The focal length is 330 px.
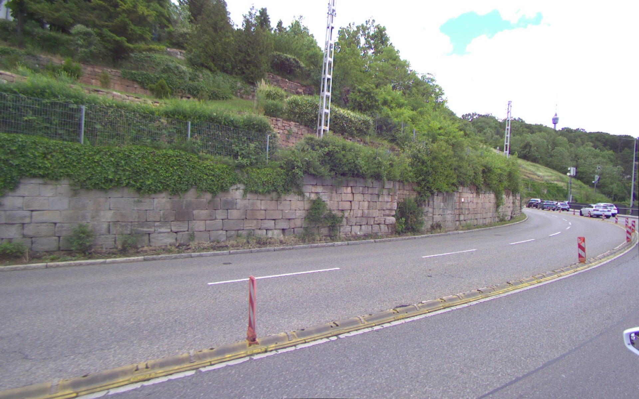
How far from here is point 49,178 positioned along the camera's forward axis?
7.71 m

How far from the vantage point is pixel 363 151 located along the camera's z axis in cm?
1336

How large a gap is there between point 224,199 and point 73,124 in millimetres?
4239

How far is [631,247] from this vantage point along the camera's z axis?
1160cm

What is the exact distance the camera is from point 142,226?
8.70m

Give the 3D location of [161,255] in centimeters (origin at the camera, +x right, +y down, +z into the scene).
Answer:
(-413, 133, 843)

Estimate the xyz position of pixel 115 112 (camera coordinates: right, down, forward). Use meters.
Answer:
(-5.63, -2.35, 8.96)

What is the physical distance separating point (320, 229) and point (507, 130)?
878 inches

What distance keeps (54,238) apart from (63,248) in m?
0.31

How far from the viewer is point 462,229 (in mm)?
16993

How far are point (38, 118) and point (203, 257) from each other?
204 inches

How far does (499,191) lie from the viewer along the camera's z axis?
22.7m

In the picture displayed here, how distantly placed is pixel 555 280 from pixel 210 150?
949 centimetres

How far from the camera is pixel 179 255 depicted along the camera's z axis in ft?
28.6

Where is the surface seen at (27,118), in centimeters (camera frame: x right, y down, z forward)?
(-717, -195, 799)

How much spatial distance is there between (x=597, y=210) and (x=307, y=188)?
109 ft

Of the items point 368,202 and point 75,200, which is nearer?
point 75,200

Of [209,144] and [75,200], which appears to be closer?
[75,200]

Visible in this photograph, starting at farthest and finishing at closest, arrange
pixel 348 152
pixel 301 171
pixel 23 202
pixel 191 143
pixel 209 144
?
pixel 348 152, pixel 301 171, pixel 209 144, pixel 191 143, pixel 23 202

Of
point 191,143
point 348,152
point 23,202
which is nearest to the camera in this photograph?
point 23,202

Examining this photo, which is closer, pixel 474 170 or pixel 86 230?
pixel 86 230

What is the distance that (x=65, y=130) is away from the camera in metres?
8.44

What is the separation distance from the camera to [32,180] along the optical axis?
7621mm
